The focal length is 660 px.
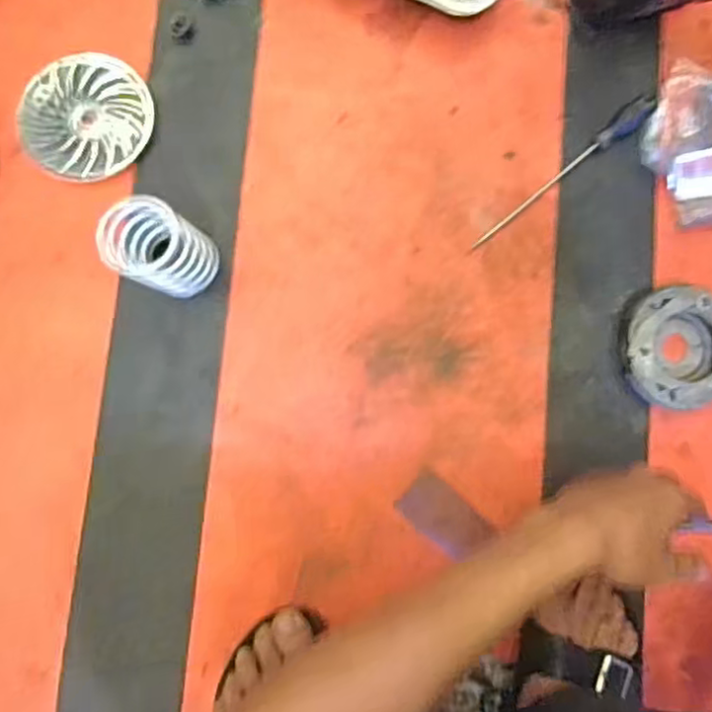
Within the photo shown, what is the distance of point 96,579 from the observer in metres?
0.630

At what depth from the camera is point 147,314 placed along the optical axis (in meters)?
0.634

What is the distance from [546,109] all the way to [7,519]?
625 mm

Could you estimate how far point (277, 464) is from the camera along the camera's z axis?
0.625 metres

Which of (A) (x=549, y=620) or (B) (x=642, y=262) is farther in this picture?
(B) (x=642, y=262)

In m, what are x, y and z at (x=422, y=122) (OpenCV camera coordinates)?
(0.067, -0.232, 0.629)

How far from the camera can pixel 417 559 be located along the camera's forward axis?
609 millimetres

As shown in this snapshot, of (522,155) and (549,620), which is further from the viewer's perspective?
(522,155)

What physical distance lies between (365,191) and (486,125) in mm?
139

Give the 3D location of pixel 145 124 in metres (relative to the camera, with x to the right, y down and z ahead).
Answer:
(-0.192, -0.220, 0.640)

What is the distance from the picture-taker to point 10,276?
65.1cm

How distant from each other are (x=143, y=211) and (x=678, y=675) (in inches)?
24.77

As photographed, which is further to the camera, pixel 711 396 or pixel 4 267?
pixel 4 267

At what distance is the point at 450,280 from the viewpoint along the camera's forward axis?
2.058ft

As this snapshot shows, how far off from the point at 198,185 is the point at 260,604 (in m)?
0.390

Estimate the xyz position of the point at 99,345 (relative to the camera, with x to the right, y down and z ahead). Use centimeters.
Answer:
(-22.4, -1.4, 64.0)

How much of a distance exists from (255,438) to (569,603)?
313 mm

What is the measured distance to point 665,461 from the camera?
622 mm

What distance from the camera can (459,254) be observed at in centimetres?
62.7

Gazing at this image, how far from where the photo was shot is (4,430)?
0.651m

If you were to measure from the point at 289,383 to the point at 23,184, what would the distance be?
0.995ft
